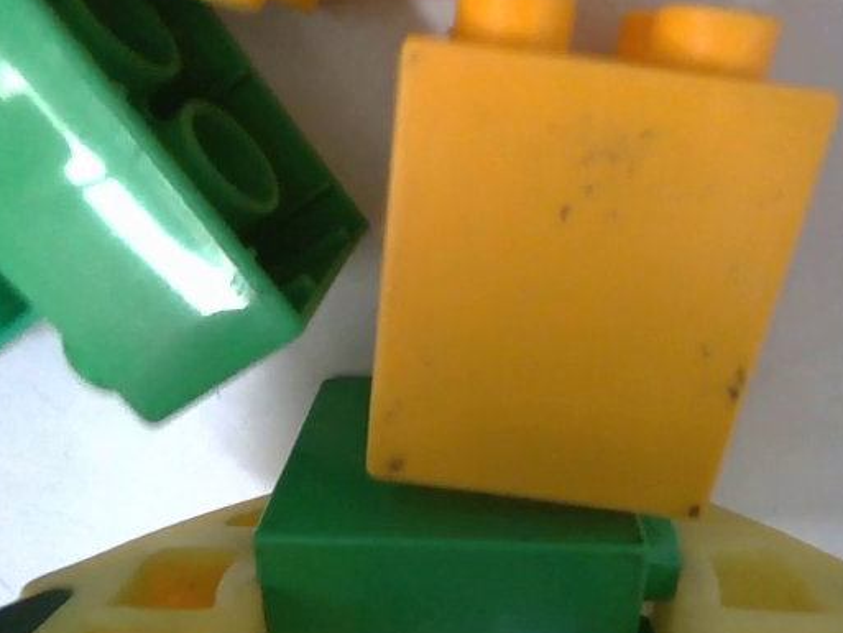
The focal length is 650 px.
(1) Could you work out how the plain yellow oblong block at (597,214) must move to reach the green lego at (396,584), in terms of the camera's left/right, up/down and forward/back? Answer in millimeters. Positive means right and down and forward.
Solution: [-16, 32, 9]
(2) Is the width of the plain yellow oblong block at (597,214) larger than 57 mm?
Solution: No
